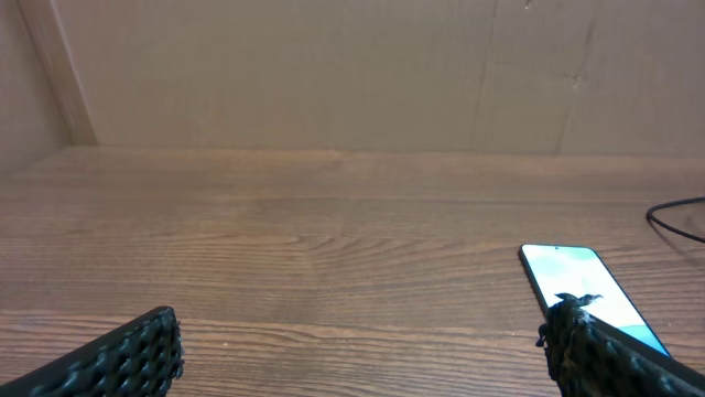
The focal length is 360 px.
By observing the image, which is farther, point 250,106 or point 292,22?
point 250,106

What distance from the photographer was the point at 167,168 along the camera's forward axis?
0.568 metres

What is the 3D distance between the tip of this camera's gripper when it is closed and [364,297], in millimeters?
239

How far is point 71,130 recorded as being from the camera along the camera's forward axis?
634 millimetres

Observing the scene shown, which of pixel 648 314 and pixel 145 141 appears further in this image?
pixel 145 141

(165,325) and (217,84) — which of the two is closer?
(165,325)

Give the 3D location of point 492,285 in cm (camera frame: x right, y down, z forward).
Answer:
(13.2, 8.1, 33.9)

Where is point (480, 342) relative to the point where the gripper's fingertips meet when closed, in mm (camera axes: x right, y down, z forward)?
(103, 81, 189)

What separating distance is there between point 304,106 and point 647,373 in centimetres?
57.3

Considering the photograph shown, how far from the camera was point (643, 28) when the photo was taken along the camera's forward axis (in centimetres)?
51.0

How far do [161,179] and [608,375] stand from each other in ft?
1.891

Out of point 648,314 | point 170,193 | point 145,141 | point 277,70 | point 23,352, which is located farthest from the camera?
point 145,141

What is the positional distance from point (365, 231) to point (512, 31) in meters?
0.372

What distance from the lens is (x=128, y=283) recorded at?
34.4cm

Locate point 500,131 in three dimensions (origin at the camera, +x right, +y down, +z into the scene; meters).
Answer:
(0.245, -0.112, 0.596)

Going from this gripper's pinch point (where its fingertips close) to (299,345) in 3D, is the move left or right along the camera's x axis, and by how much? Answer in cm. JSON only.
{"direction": "left", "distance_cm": 4.2}

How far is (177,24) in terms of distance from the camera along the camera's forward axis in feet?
1.767

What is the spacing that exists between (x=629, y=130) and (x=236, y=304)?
2.139ft

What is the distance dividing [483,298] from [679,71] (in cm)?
51.4

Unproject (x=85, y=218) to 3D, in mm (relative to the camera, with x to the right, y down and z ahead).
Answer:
(-335, 25, 443)

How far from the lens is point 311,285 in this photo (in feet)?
1.117

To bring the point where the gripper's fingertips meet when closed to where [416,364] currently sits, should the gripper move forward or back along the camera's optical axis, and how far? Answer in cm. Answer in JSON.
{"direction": "forward", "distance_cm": 17.3}

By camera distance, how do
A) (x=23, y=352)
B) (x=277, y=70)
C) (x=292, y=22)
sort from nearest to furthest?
(x=23, y=352)
(x=292, y=22)
(x=277, y=70)

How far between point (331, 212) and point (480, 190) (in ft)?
0.693

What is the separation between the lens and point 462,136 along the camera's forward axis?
60.3cm

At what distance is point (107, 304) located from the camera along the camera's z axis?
32.0 cm

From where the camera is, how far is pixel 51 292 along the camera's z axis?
1.093 feet
